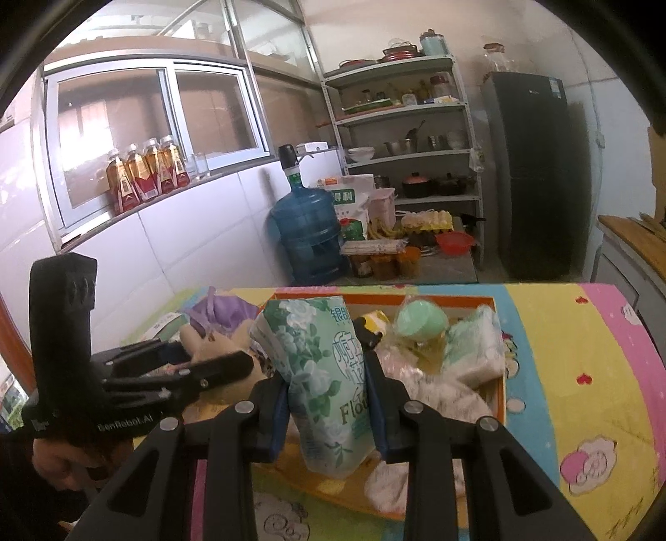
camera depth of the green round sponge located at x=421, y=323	0.231 m
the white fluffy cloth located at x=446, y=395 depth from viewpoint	0.146 m
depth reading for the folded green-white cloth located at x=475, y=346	0.179 m
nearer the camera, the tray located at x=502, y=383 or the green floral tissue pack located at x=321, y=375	the green floral tissue pack
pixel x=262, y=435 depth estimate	0.069 m
